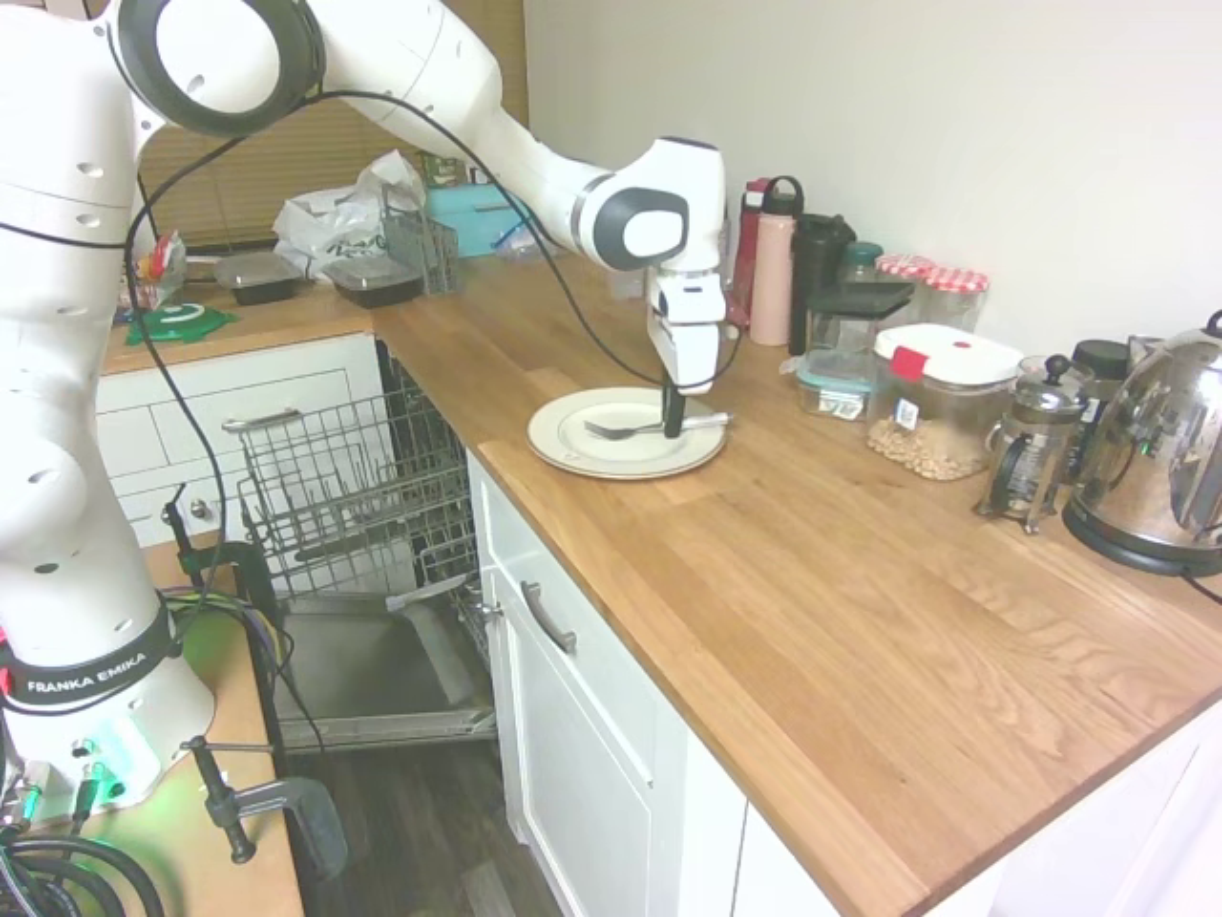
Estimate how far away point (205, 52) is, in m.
0.47
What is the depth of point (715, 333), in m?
0.82
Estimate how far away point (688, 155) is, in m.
0.77
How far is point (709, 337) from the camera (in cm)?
81.7
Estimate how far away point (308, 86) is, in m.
0.53
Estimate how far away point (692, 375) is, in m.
0.83
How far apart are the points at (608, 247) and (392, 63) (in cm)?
26.0
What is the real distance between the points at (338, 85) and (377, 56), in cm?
4.2
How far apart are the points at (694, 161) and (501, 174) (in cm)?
20.0
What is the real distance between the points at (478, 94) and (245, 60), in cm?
19.1
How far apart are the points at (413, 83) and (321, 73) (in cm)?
7.7
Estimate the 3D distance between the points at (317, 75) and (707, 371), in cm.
46.5
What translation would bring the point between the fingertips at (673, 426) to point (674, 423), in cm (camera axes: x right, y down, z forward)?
0.1, -0.4, -1.5
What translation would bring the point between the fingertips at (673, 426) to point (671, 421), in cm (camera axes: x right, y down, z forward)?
-0.4, -0.7, -1.8
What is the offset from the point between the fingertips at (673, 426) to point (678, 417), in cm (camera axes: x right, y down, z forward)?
0.6, -1.1, -2.0
